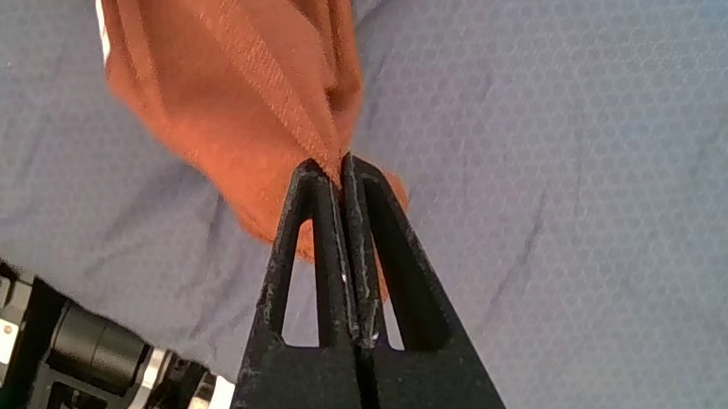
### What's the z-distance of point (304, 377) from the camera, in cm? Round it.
8

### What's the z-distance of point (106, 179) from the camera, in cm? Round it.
29

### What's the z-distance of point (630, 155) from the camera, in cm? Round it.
29

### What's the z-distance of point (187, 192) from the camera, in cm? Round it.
29

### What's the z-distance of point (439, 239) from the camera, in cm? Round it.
30

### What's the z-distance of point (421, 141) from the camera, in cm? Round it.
28

